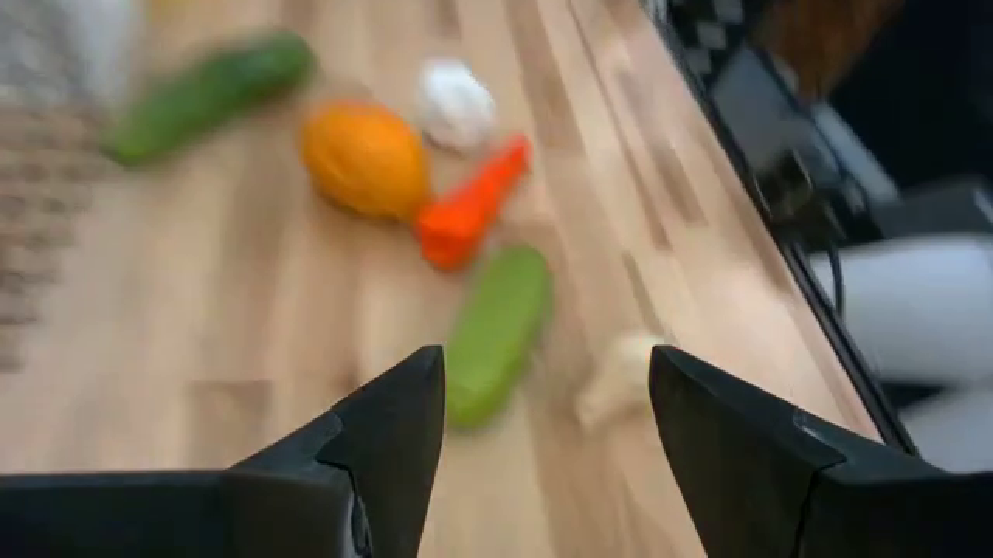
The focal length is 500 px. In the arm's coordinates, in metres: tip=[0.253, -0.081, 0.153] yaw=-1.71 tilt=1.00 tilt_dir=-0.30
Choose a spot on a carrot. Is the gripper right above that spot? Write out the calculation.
Carrot: pixel (456, 217)
Going straight down, the gripper lands at: (443, 521)
Offset right in the picture ≈ -0.007 m (as if seen from straight overhead; perspective puts the point's pixel right of the landing spot)
Offset up in the picture ≈ 0.160 m
Picture right, in the arm's axes = (cos(yaw), sin(yaw)) = (cos(-1.71), sin(-1.71)) = (-0.139, -0.990)
Picture up, in the arm's axes = (-sin(yaw), cos(yaw)) = (0.990, -0.139)
Move = offset right × picture right + offset up × picture up = -0.007 × (-0.139, -0.990) + 0.160 × (0.990, -0.139) = (0.159, -0.015) m
New position = tip + move = (0.253, -0.081) + (0.159, -0.015) = (0.412, -0.096) m
Length of the move = √(0.159² + (-0.015)²) = 0.160 m
Lined up (within 0.02 m)? 0.160 ≥ 0.02, so no
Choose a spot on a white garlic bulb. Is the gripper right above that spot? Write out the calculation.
White garlic bulb: pixel (456, 107)
Going straight down, the gripper lands at: (443, 521)
Offset right in the picture ≈ -0.013 m (as if seen from straight overhead; perspective puts the point's pixel right of the landing spot)
Offset up in the picture ≈ 0.262 m
Picture right, in the arm's axes = (cos(yaw), sin(yaw)) = (cos(-1.71), sin(-1.71)) = (-0.139, -0.990)
Picture up, in the arm's axes = (-sin(yaw), cos(yaw)) = (0.990, -0.139)
Move = offset right × picture right + offset up × picture up = -0.013 × (-0.139, -0.990) + 0.262 × (0.990, -0.139) = (0.261, -0.024) m
New position = tip + move = (0.253, -0.081) + (0.261, -0.024) = (0.514, -0.105) m
Length of the move = √(0.261² + (-0.024)²) = 0.262 m
Lined up (within 0.02 m)? 0.262 ≥ 0.02, so no
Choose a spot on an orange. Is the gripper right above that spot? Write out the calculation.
Orange: pixel (363, 155)
Going straight down, the gripper lands at: (443, 521)
Offset right in the picture ≈ -0.066 m
Offset up in the picture ≈ 0.180 m
Picture right, in the arm's axes = (cos(yaw), sin(yaw)) = (cos(-1.71), sin(-1.71)) = (-0.139, -0.990)
Picture up, in the arm's axes = (-sin(yaw), cos(yaw)) = (0.990, -0.139)
Move = offset right × picture right + offset up × picture up = -0.066 × (-0.139, -0.990) + 0.180 × (0.990, -0.139) = (0.187, 0.040) m
New position = tip + move = (0.253, -0.081) + (0.187, 0.040) = (0.440, -0.041) m
Length of the move = √(0.187² + 0.040²) = 0.191 m
Lined up (within 0.02 m)? 0.191 ≥ 0.02, so no
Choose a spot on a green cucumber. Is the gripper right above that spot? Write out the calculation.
Green cucumber: pixel (245, 75)
Going straight down, the gripper lands at: (443, 521)
Offset right in the picture ≈ -0.159 m
Offset up in the picture ≈ 0.268 m
Picture right, in the arm's axes = (cos(yaw), sin(yaw)) = (cos(-1.71), sin(-1.71)) = (-0.139, -0.990)
Picture up, in the arm's axes = (-sin(yaw), cos(yaw)) = (0.990, -0.139)
Move = offset right × picture right + offset up × picture up = -0.159 × (-0.139, -0.990) + 0.268 × (0.990, -0.139) = (0.287, 0.120) m
New position = tip + move = (0.253, -0.081) + (0.287, 0.120) = (0.540, 0.039) m
Length of the move = √(0.287² + 0.120²) = 0.311 m
Lined up (within 0.02 m)? 0.311 ≥ 0.02, so no
